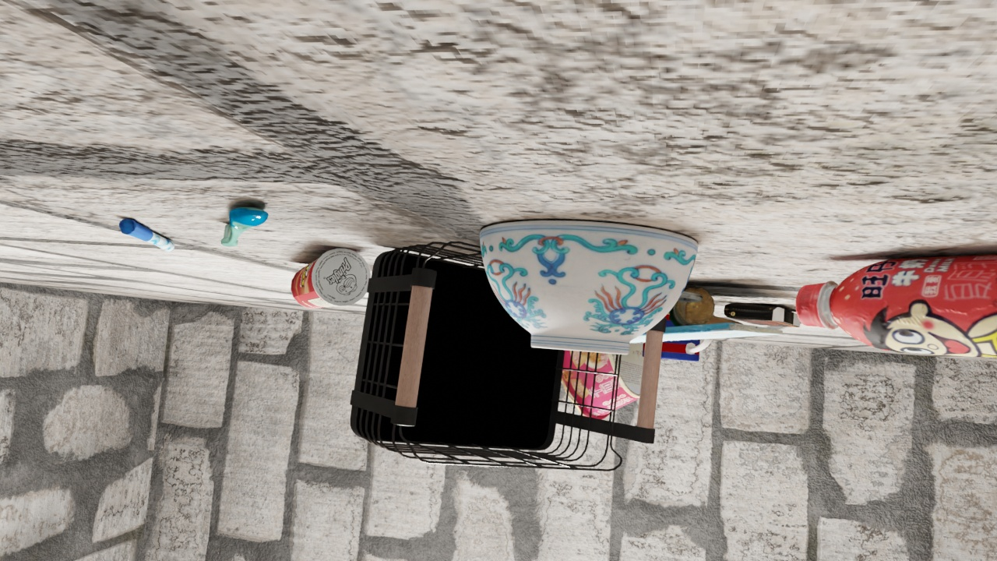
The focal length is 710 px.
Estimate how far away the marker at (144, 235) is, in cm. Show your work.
Opposite edges: (119, 222), (174, 245)
Physical size parallel to the image plane ~ 5.2 cm
Size in pixels = sqrt((174 - 119)**2 + (245 - 222)**2) = 60 px
Distance = focal length * physical size / size in pixels = 710 * 5.2 / 60 = 61.5 cm
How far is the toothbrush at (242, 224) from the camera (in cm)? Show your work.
Opposite edges: (221, 244), (263, 209)
Physical size parallel to the image plane ~ 3.7 cm
Size in pixels = sqrt((263 - 221)**2 + (244 - 209)**2) = 55 px
Distance = focal length * physical size / size in pixels = 710 * 3.7 / 55 = 47.8 cm
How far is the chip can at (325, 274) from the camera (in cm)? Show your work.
Opposite edges: (292, 278), (369, 278)
Physical size parallel to the image plane ~ 7.8 cm
Size in pixels = 369 - 292 = 77 px
Distance = focal length * physical size / size in pixels = 710 * 7.8 / 77 = 71.9 cm
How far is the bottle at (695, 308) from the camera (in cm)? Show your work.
Opposite edges: (671, 310), (714, 309)
Physical size parallel to the image plane ~ 4.7 cm
Size in pixels = sqrt((714 - 671)**2 + (310 - 309)**2) = 43 px
Distance = focal length * physical size / size in pixels = 710 * 4.7 / 43 = 77.6 cm
